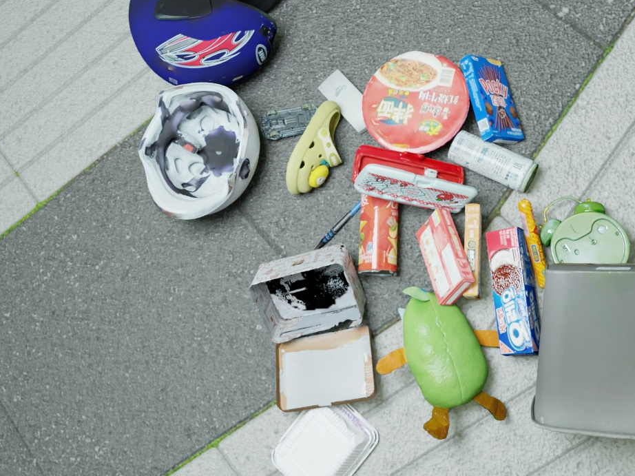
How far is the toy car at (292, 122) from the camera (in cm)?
123.9
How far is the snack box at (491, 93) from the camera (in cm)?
110.1
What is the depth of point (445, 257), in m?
1.04
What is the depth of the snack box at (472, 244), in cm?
106.2
